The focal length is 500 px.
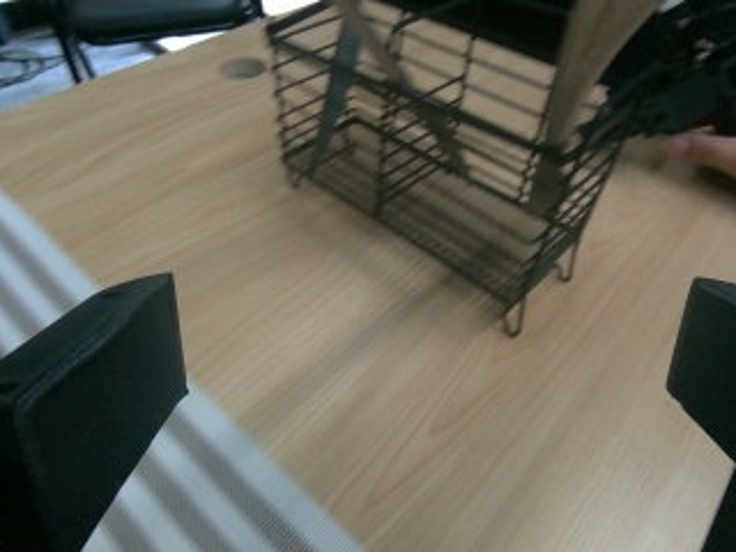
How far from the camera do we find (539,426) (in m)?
0.26

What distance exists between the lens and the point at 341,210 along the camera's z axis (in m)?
0.37

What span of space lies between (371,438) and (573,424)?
10.8 cm

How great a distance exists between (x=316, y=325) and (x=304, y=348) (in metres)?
0.02

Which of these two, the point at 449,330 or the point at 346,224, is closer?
the point at 449,330

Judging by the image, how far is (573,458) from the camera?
0.25m

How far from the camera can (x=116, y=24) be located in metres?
1.01

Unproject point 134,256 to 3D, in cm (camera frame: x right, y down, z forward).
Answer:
(-15.6, -1.3, 33.8)

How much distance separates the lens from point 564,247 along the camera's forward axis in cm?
30.8

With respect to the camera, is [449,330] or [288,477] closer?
[288,477]

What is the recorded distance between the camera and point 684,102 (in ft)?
1.19

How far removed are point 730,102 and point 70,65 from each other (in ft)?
3.85

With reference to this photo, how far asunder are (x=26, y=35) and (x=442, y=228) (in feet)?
7.25

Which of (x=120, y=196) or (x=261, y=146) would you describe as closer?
(x=120, y=196)

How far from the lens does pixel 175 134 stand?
0.43m

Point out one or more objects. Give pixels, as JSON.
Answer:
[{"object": "black wire cutlery basket", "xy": [445, 173]}]

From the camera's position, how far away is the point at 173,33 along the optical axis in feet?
3.45

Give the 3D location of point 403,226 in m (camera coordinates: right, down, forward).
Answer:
(0.026, -0.036, 0.360)
